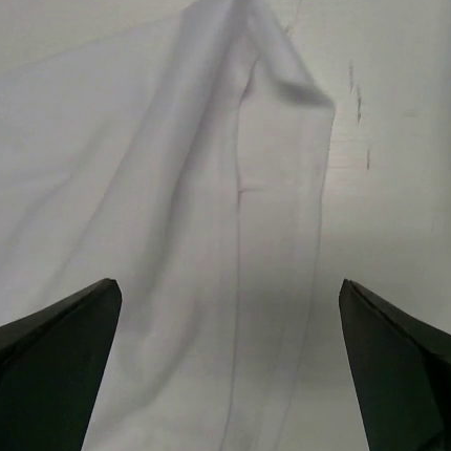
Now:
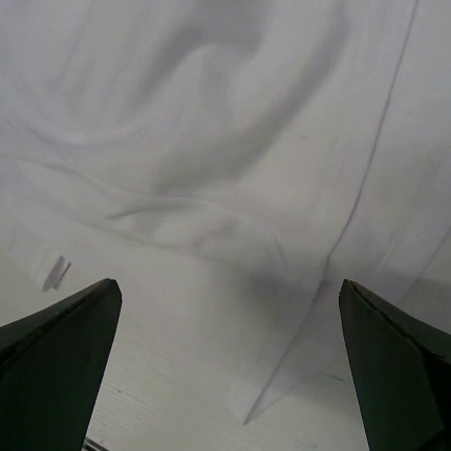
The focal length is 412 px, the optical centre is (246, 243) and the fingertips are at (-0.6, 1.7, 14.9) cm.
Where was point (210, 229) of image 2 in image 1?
[134, 446]
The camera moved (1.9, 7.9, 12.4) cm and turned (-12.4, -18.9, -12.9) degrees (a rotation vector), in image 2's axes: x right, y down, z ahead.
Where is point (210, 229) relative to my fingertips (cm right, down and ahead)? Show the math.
Same point in image 1: (134, 446)
Lens distortion: small
Without the rotation = (134, 446) rotated by (12.4, 18.9, 12.9) degrees = (247, 326)
Shift in y = 326 - 229 = 97 px
Pixels from centre = 326 - 243 = 83 px
Depth = (focal length × move down - pixels from centre × move ahead) / shift = (412 × 7.9 - 83 × 12.4) / 97 = (3254.8 - 1029.2) / 97 = 2225.6 / 97 = 22.9 cm
Right of the camera = (x - centre x) × depth / focal length = (210 - 246) × 22.9 / 412 = -2.0 cm
Down from the camera = (y - centre y) × depth / focal length = (229 - 243) × 22.9 / 412 = -0.8 cm
Offset = (right, down, depth) - fingertips = (-2.0, -0.8, 22.9) - (-0.6, 1.7, 14.9) = (-1.4, -2.5, 8.0) cm
Between the fingers? no
